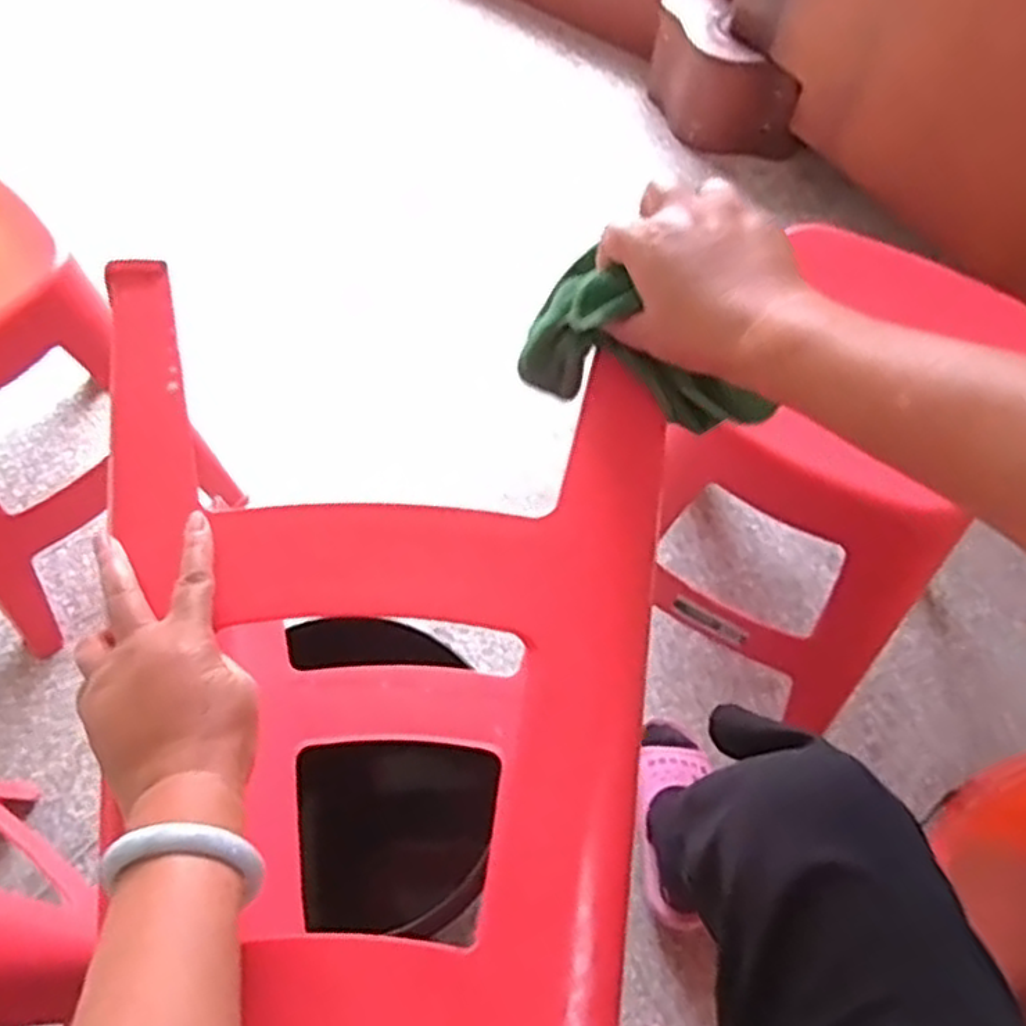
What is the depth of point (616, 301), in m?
0.520
